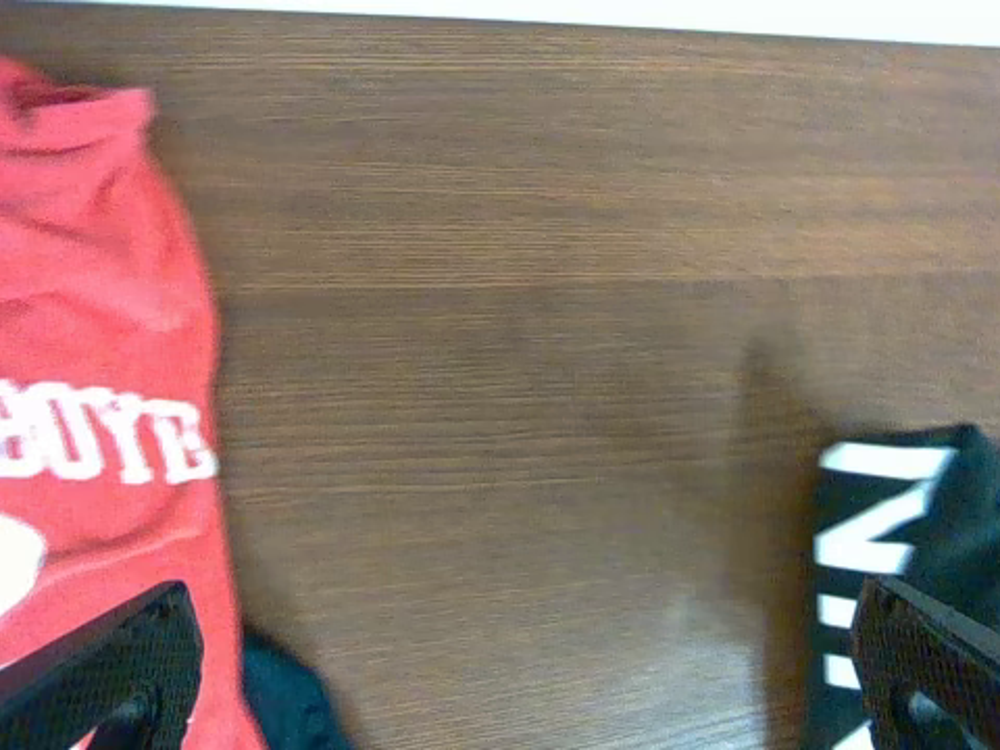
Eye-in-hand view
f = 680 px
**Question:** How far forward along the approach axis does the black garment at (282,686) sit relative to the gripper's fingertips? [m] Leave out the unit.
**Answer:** 0.143

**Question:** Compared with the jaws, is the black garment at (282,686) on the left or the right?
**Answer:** left

